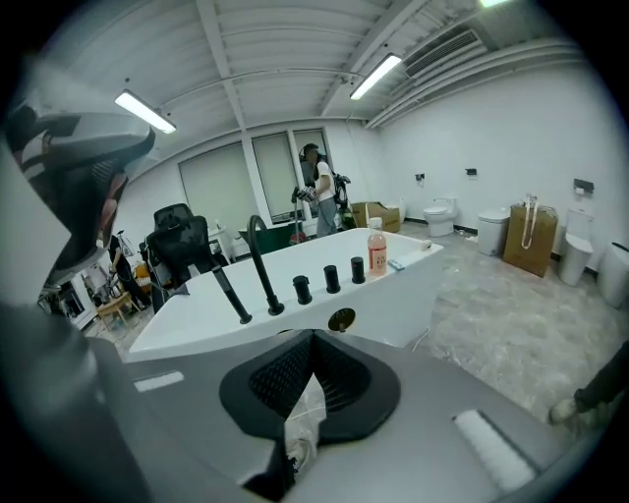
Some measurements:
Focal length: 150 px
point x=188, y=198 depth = 2.42 m
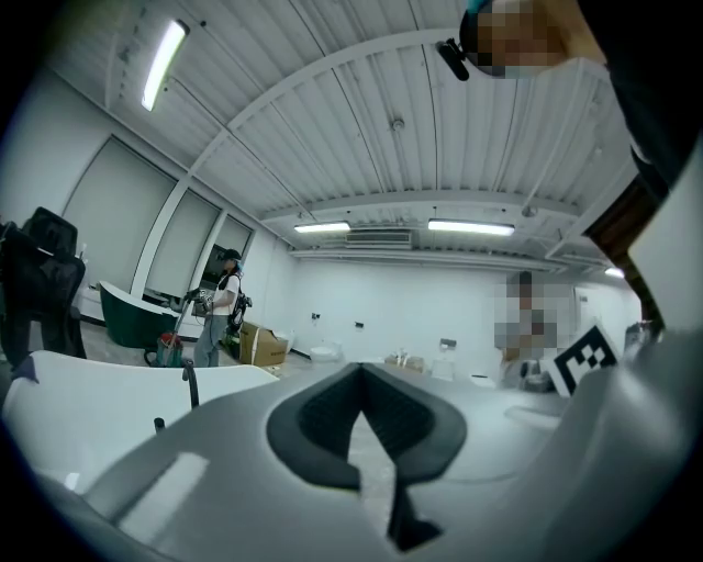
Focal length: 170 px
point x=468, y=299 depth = 2.58 m
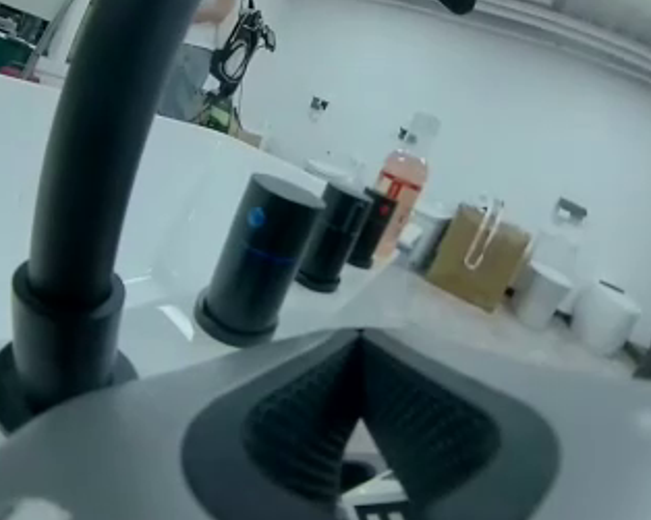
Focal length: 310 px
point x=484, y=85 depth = 2.33 m
